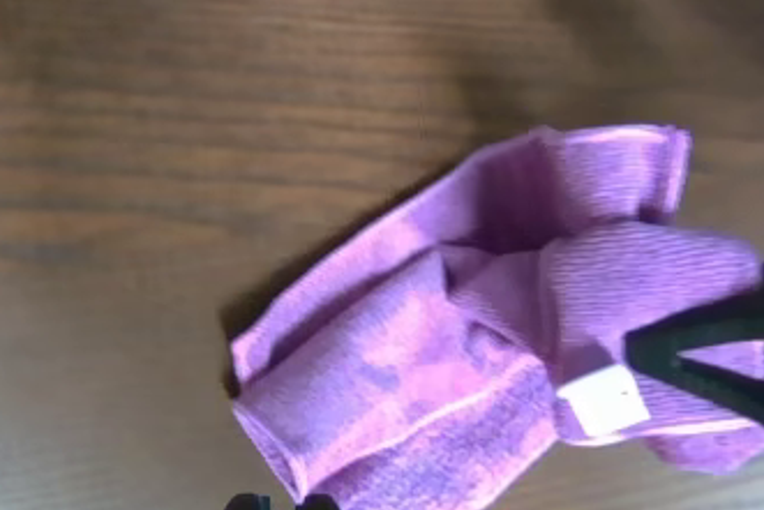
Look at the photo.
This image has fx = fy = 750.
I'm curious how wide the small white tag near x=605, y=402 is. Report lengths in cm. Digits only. 2.2
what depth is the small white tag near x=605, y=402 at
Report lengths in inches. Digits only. 9.9
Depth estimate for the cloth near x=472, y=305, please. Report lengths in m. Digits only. 0.291
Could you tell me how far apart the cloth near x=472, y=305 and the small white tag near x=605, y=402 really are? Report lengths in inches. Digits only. 2.4
